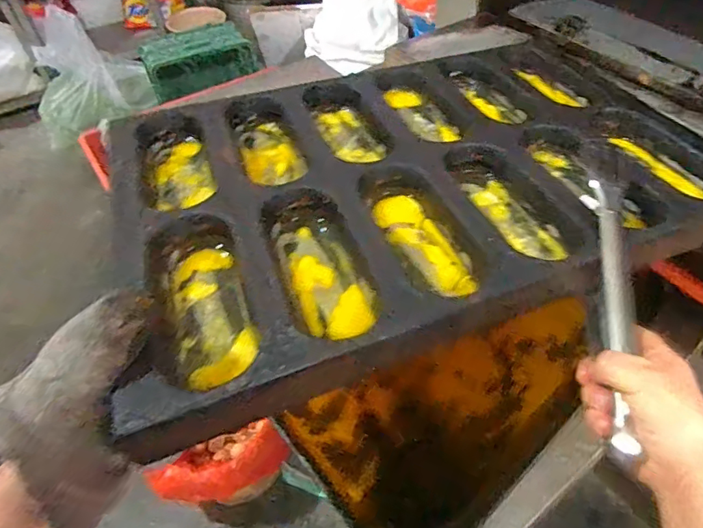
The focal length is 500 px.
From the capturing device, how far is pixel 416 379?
2.335 ft

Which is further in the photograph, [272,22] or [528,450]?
[272,22]

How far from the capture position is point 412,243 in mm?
470

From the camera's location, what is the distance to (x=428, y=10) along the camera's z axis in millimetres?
1246

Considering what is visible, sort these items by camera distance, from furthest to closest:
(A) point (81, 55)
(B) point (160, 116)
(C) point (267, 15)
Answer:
(A) point (81, 55), (C) point (267, 15), (B) point (160, 116)

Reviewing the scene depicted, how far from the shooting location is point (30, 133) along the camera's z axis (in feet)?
7.741

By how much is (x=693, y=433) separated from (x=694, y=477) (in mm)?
27

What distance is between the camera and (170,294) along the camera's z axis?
1.464ft

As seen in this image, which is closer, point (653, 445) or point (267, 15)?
point (653, 445)

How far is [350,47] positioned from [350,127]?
3.205ft

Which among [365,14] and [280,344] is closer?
[280,344]

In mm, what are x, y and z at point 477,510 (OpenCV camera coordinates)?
(156, 292, 614)

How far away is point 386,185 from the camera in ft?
1.685

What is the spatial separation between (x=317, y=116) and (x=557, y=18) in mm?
640

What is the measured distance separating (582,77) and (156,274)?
0.599 meters

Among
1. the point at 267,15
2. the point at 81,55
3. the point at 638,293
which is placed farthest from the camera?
the point at 81,55

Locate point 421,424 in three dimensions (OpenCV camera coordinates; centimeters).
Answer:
(9.9, 21.1, 68.3)

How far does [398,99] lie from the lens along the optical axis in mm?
643

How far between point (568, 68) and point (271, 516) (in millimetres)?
1196

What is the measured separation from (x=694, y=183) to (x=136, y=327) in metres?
0.538

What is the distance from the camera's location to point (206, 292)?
0.451m

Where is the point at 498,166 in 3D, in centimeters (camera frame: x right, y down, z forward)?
(16.0, -10.6, 51.5)

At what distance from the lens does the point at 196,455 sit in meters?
1.201
